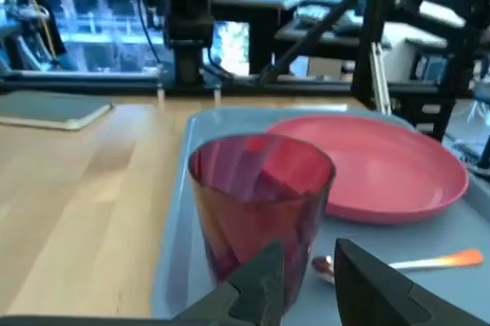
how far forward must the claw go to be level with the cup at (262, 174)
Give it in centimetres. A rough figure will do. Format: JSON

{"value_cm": 15}

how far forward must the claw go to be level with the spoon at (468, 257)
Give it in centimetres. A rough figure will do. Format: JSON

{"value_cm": 19}

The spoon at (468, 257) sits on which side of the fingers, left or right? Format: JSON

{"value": "right"}

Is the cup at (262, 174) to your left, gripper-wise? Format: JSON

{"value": true}

